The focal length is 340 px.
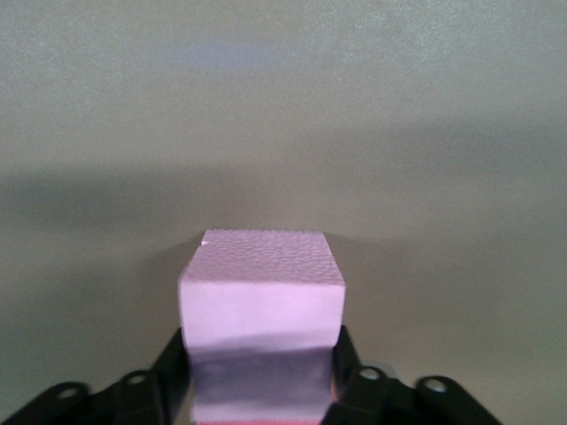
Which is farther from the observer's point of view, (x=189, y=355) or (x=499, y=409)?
(x=499, y=409)

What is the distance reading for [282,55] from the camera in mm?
149

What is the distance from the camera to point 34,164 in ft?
0.515

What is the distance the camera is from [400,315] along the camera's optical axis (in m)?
0.191

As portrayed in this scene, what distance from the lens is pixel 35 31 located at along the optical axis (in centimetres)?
14.1

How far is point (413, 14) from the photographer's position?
14.6 cm

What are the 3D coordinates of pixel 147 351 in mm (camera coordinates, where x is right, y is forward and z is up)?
(-77, 189, -76)

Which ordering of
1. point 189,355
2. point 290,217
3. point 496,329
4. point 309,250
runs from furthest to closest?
point 496,329
point 290,217
point 309,250
point 189,355

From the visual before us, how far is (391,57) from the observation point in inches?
5.95

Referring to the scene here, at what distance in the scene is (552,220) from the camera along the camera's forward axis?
17.6 centimetres

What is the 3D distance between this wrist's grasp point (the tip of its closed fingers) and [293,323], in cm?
4.8

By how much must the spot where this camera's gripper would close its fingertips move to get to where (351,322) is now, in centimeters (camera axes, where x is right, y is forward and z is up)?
(4.7, 2.6, -0.1)

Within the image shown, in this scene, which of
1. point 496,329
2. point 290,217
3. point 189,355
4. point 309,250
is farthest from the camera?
point 496,329

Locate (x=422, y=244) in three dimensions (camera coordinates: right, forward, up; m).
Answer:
(0.071, 0.179, -0.016)

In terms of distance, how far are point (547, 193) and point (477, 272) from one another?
52 mm

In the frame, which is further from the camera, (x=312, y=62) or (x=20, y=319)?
(x=20, y=319)

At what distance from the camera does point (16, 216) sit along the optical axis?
0.164 metres

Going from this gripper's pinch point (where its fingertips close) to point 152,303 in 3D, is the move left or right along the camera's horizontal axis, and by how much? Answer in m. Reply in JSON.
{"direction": "left", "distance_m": 0.060}

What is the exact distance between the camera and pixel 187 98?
15.2 centimetres

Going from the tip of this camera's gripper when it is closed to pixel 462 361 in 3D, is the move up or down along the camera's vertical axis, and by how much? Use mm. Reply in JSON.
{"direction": "down", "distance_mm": 29}

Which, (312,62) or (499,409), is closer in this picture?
(312,62)

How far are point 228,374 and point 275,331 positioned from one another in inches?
1.01

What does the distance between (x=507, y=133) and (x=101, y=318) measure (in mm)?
227

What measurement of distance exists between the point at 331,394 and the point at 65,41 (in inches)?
7.15

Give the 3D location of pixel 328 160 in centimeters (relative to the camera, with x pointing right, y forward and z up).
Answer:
(2.0, 16.3, 2.5)

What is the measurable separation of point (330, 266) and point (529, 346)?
0.155 meters

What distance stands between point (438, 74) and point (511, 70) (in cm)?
3.3
